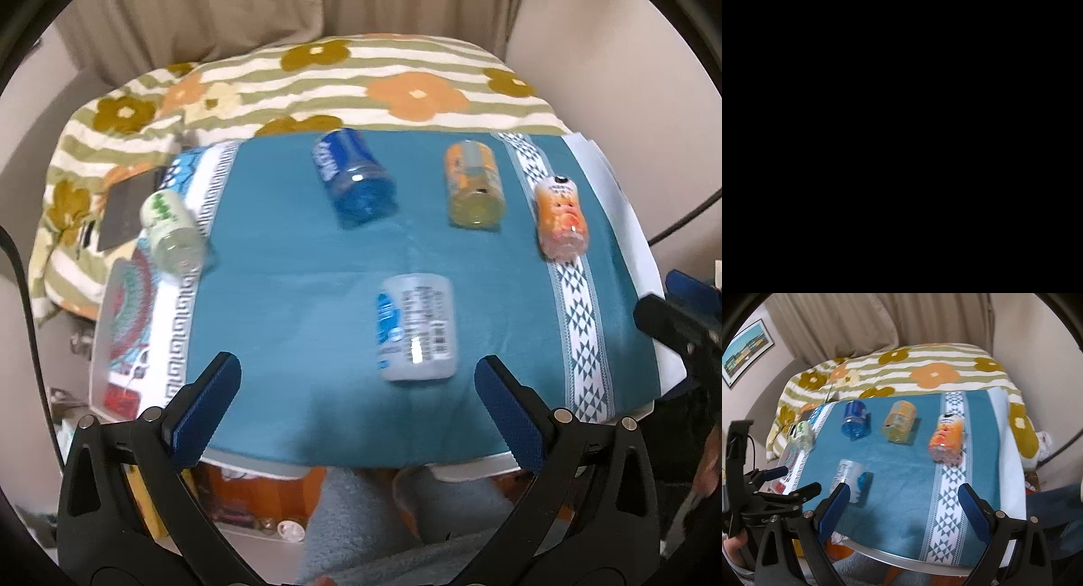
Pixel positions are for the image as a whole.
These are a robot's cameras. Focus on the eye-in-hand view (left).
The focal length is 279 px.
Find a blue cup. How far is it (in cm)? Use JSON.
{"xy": [356, 178], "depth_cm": 24.6}
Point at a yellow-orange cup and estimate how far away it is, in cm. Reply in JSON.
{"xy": [474, 186], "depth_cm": 24.4}
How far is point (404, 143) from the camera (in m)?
0.339
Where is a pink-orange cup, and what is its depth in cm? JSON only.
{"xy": [562, 217], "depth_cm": 22.8}
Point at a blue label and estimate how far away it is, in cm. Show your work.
Pixel: (388, 318)
Edges: (386, 294), (391, 341)
Apparent size = √((391 - 386)² + (341 - 294)²) = 47 px
Actual size ≈ 3.6 cm
Depth = focal length × actual size / apparent size = 279 × 3.6 / 47 = 21.4 cm
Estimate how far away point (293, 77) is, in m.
0.672
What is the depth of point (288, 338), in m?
0.251
